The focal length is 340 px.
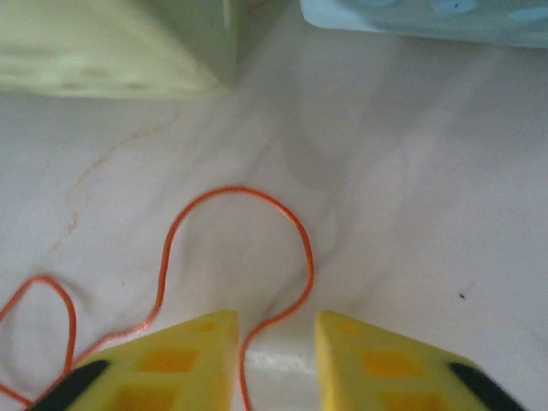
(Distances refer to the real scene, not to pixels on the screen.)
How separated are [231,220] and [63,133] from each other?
0.05m

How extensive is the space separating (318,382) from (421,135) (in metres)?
0.07

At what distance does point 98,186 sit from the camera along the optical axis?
9.7cm

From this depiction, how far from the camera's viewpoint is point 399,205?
0.303ft

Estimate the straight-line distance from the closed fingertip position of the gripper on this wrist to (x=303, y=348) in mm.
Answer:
14

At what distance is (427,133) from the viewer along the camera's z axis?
3.50 inches

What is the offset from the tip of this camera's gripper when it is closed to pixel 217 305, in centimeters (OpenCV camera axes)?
(-1.8, -0.4, 0.6)

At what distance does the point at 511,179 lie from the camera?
0.09m

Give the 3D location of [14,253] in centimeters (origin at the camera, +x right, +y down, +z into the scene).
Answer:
(-7.9, 1.5, 10.2)

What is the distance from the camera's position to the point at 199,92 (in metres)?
0.09

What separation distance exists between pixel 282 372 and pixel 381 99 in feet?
0.28

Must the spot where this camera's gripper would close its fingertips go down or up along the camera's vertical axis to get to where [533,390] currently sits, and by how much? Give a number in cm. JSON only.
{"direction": "down", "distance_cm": 2.1}

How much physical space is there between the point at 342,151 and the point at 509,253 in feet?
0.18

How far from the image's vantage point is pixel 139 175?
96 mm

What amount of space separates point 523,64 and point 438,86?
21 mm

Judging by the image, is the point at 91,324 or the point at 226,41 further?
the point at 91,324

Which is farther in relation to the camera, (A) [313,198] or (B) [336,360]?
(A) [313,198]

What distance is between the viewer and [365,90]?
3.48 inches

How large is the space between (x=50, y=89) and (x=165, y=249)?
5.4cm

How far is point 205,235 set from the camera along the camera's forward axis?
0.10 m

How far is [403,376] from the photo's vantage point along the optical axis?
61 mm

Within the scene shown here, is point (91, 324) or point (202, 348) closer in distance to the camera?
point (202, 348)

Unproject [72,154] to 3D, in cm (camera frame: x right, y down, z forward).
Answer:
(-5.7, -1.5, 9.6)

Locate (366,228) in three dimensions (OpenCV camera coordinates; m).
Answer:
(0.026, 0.006, 0.094)

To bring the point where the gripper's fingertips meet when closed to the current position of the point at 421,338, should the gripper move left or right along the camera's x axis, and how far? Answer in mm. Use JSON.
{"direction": "right", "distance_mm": 42}
